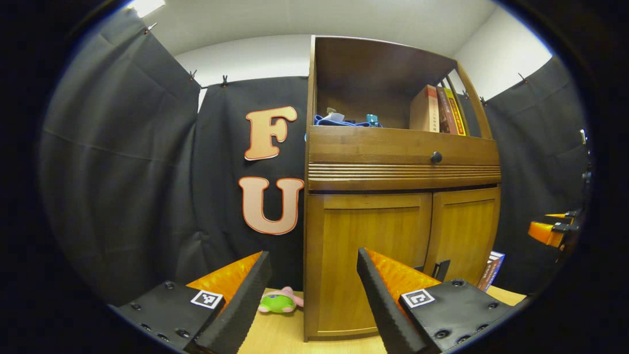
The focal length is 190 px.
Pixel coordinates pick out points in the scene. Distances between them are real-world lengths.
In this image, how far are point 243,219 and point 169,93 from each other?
848 mm

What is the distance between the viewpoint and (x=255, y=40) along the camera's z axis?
1447mm

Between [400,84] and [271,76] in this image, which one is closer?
[400,84]

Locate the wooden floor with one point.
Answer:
(284,339)

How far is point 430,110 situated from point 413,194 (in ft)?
1.304

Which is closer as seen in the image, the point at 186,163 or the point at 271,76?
the point at 186,163

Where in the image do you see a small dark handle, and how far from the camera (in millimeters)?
[440,269], 312 millimeters

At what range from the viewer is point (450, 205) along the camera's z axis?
339 millimetres

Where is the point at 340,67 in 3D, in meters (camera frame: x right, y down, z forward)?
(0.109, -0.511, 0.631)

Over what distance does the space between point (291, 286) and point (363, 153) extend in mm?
871

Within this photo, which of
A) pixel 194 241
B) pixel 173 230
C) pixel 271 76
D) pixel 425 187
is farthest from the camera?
pixel 271 76

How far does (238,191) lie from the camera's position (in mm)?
847

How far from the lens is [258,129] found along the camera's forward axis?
871mm

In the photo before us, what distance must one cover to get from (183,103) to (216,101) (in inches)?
8.11

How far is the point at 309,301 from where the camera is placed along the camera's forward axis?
342 millimetres

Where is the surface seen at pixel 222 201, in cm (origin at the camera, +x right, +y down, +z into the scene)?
(-46.4, 14.7, 84.3)

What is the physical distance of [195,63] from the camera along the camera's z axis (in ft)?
4.539

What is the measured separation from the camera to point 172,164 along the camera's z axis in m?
0.700

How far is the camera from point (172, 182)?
0.689m
